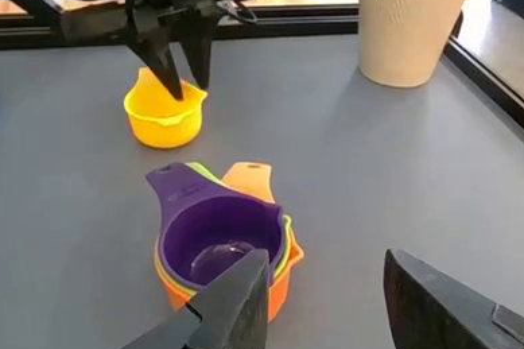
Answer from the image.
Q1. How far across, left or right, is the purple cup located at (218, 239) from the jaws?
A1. Left by 2.6 inches.

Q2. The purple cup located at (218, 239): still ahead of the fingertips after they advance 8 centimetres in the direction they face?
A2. Yes.

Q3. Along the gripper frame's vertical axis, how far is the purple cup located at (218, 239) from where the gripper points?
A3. Down by 3.0 inches.

